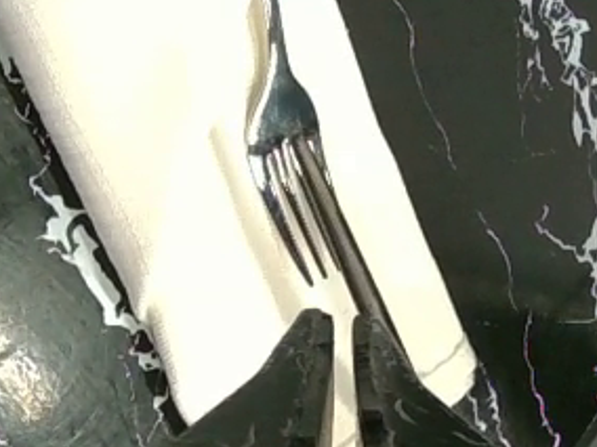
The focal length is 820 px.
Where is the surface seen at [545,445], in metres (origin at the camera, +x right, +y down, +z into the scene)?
(0.113, 0.102, 0.366)

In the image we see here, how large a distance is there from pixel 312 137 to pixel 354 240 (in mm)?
34

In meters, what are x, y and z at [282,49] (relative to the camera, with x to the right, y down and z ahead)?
(-0.004, -0.046, 0.218)

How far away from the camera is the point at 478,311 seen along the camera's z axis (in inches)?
12.61

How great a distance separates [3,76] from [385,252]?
117 millimetres

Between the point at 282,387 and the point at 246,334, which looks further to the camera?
the point at 246,334

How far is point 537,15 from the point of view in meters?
0.314

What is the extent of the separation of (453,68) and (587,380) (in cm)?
18.1

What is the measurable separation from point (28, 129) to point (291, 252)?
0.076 m

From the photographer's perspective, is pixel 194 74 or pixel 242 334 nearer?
pixel 194 74

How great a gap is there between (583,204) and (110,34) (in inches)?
9.53

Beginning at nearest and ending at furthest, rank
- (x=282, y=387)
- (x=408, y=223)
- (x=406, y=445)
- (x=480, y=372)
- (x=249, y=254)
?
(x=406, y=445), (x=282, y=387), (x=249, y=254), (x=408, y=223), (x=480, y=372)

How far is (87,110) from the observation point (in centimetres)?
19.0

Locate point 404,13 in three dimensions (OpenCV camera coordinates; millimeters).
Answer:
(35, -70, 270)

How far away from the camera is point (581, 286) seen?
36.5 cm

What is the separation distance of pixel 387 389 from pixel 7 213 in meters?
0.128

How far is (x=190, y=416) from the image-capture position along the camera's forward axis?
9.5 centimetres

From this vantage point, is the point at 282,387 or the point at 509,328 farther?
the point at 509,328

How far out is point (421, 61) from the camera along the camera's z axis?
27.8 cm

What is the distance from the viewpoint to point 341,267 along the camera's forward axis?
241 millimetres

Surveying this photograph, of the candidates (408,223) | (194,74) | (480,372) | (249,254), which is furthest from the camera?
(480,372)

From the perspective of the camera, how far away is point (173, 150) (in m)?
0.203

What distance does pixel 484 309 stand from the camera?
32.2 centimetres
